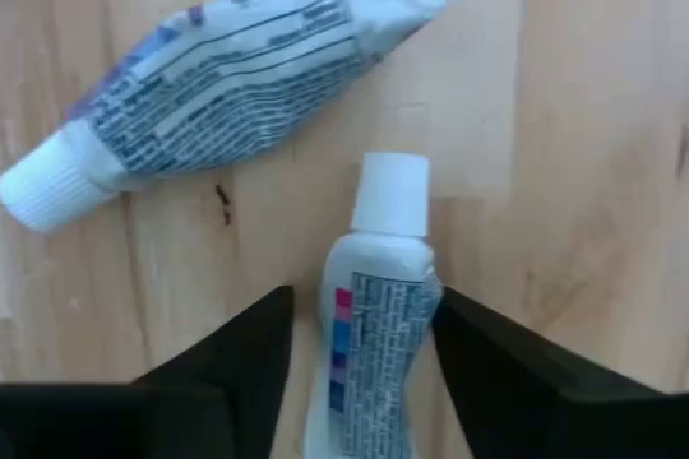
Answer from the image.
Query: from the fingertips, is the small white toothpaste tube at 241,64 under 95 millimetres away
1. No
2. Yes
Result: 2.
